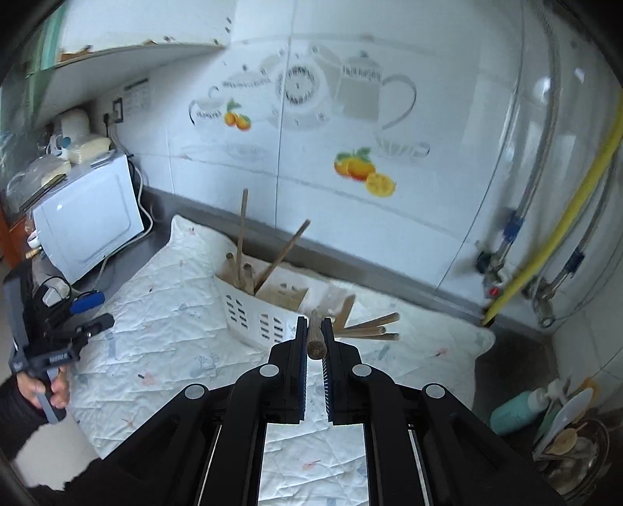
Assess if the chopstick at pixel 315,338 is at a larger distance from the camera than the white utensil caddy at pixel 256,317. No
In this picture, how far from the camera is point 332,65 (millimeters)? 251 millimeters
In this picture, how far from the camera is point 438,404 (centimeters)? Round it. 6 centimeters
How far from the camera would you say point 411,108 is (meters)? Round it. 0.25 meters
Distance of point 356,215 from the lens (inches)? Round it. 15 inches
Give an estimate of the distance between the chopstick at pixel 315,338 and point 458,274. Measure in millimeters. 357 millimeters
